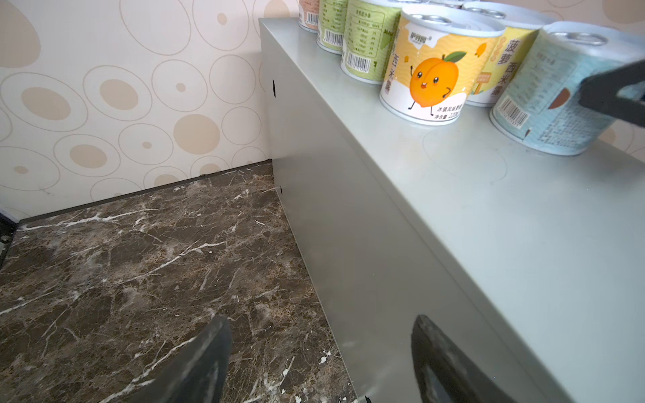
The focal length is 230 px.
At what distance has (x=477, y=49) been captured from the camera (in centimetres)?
15.2

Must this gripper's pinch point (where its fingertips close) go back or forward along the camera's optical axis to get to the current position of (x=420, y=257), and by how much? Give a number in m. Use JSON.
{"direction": "forward", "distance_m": 0.039}

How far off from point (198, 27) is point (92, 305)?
1.709 feet

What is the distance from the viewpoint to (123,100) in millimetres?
463

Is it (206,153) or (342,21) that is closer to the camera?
(342,21)

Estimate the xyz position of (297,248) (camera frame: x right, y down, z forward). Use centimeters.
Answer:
(-5.0, 9.8, 50.4)

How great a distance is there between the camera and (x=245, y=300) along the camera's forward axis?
427 mm

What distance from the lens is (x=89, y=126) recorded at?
0.465 meters

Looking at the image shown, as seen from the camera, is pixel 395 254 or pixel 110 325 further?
pixel 110 325

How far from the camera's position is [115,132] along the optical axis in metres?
0.493

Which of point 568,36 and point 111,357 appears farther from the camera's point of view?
point 111,357

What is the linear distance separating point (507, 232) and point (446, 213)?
0.032 m

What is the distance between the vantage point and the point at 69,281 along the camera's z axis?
1.392 ft

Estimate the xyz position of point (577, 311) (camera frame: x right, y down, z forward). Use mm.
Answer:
(113, 45, 99)

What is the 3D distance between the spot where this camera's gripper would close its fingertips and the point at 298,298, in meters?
0.367

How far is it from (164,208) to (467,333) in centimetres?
62.3

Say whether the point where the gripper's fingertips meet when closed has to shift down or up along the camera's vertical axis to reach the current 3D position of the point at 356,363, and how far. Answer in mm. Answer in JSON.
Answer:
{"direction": "down", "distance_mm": 156}

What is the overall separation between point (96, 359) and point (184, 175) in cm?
40.6

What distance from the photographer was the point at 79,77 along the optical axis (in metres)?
0.411

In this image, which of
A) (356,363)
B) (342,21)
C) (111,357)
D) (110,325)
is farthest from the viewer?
(110,325)

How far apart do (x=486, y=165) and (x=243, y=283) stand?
43.0 centimetres

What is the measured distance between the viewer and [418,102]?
0.591ft

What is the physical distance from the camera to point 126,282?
1.413 ft

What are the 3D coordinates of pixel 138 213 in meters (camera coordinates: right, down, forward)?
(-0.425, 0.026, 0.529)

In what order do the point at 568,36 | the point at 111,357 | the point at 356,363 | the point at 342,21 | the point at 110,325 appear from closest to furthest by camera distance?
the point at 568,36
the point at 342,21
the point at 356,363
the point at 111,357
the point at 110,325

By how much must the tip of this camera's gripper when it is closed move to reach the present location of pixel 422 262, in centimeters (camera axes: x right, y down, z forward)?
(6.1, -1.7, 3.9)

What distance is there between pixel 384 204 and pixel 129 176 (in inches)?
26.20
